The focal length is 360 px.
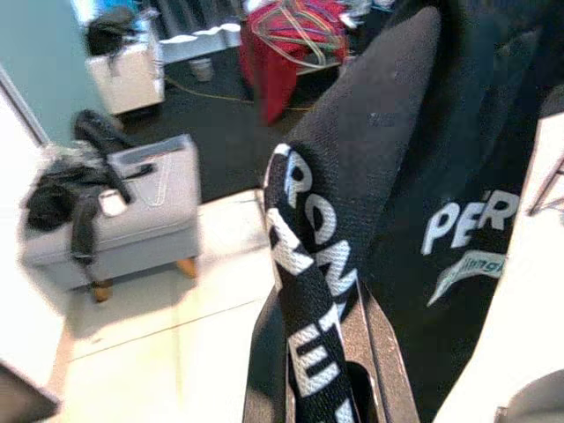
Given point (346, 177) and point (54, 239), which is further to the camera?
point (54, 239)

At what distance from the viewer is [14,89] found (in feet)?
3.912

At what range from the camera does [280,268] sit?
6.9 cm

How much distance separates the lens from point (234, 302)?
1127 millimetres

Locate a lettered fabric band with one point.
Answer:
(308, 291)

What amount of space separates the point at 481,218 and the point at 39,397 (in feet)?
3.691

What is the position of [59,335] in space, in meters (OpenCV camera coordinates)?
(-0.644, 0.364, 1.041)

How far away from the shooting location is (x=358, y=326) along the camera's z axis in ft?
0.236

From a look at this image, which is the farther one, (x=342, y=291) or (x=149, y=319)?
(x=149, y=319)

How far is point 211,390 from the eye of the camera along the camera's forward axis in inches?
37.19

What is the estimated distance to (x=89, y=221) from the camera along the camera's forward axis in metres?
0.988

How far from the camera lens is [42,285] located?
103.8cm

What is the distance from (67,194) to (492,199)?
107.3 cm

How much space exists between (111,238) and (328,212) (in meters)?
1.048

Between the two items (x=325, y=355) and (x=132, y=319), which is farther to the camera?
(x=132, y=319)

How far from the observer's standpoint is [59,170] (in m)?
1.029

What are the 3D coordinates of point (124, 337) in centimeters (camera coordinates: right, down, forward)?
(-47.4, 38.6, 108.0)

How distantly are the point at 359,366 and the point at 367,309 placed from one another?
0.46 inches
